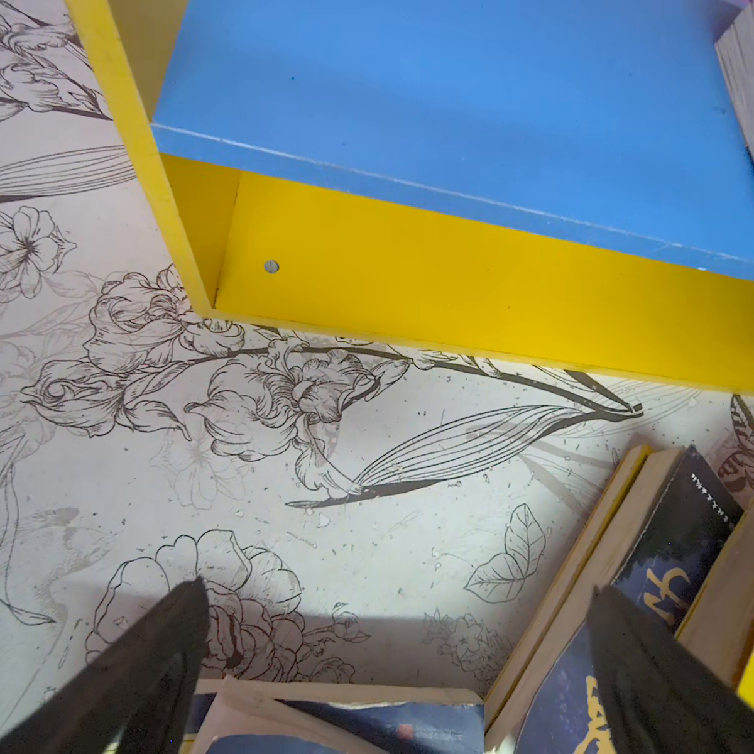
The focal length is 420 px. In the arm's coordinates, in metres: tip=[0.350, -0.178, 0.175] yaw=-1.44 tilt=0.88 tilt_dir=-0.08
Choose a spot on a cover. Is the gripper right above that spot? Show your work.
Cover: at (693, 516)
Going straight down, the gripper lands at: (320, 578)
Error right in the image ≈ 0.226 m
Error up in the image ≈ 0.030 m
Image right, in the arm's axes = (cos(yaw), sin(yaw)) = (cos(-1.44), sin(-1.44)) = (0.130, -0.991)
Image up, in the arm's axes = (-sin(yaw), cos(yaw)) = (0.991, 0.130)
Move = error right × image right + error up × image up = 0.226 × (0.130, -0.991) + 0.030 × (0.991, 0.130) = (0.059, -0.220) m
Goal = tip + move = (0.350, -0.178) + (0.059, -0.220) = (0.409, -0.398) m
Length of the move = √(0.059² + (-0.220)²) = 0.228 m
Lined up (within 0.02 m)? 0.228 ≥ 0.02, so no
